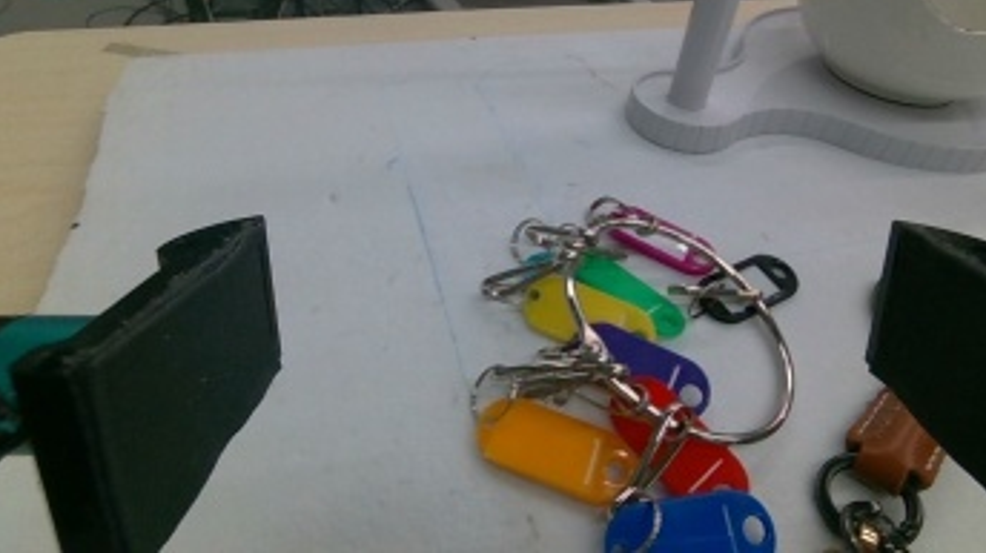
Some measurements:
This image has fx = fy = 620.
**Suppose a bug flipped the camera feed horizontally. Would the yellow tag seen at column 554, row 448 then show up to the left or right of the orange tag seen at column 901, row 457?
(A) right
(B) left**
A

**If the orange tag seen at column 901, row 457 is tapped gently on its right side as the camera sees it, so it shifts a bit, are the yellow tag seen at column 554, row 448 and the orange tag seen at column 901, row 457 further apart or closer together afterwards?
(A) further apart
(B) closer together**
B

